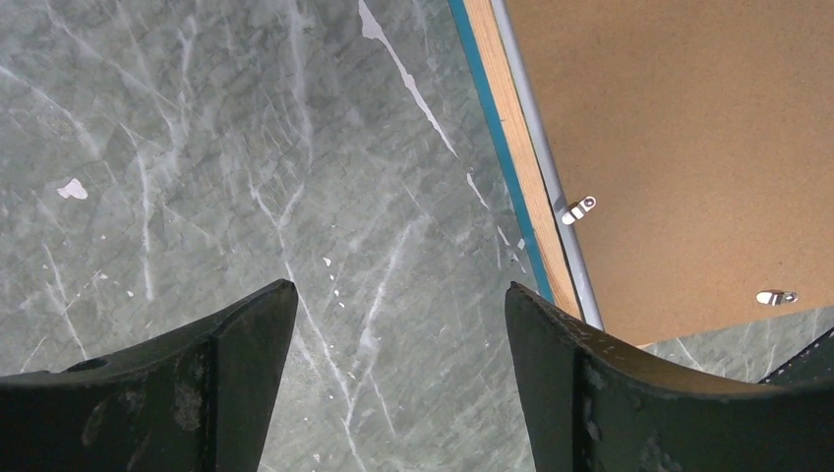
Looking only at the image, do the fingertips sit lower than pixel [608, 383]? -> No.
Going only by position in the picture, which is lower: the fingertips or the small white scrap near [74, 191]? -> The fingertips are lower in the picture.
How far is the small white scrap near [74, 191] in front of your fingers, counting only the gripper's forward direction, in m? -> The small white scrap near [74, 191] is 0.075m ahead.
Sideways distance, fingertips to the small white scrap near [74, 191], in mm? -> Roughly 172mm to the left.
